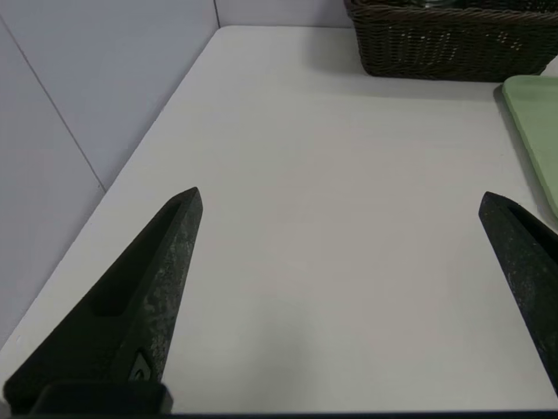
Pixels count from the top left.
(1) Taking 200 mm as the threshold, is the surface at 376,114 beyond it from the camera? Return a boolean.
Solution: True
(2) Let me check the distance from the surface at 521,123 to the surface at 68,238. A rough figure will do.
Solution: 464 mm.
(3) Is the distance from the camera to the surface at 318,252 greater than the distance to the surface at 117,108? Return a boolean.
Solution: False
(4) How far is the surface at 226,216 from me, looking through this camera? A rough figure will do.
Solution: 343 mm.
